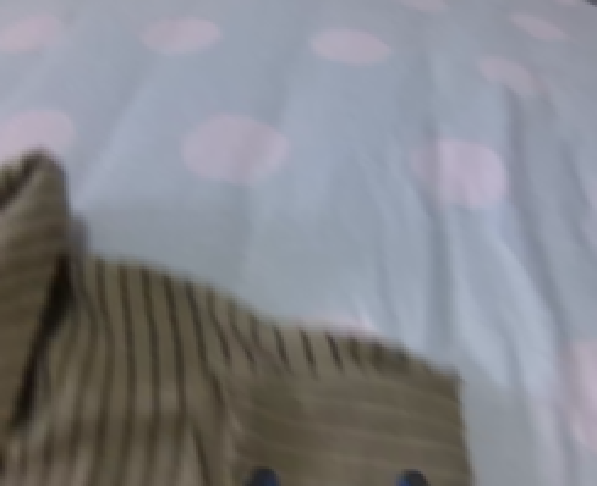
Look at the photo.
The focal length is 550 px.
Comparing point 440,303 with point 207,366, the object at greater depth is point 440,303.
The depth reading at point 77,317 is 25 cm.
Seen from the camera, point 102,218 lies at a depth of 31 cm.
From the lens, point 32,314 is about 24 cm away.
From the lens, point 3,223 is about 24 cm away.
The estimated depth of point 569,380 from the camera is 26 cm.
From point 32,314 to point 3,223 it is 5 cm.
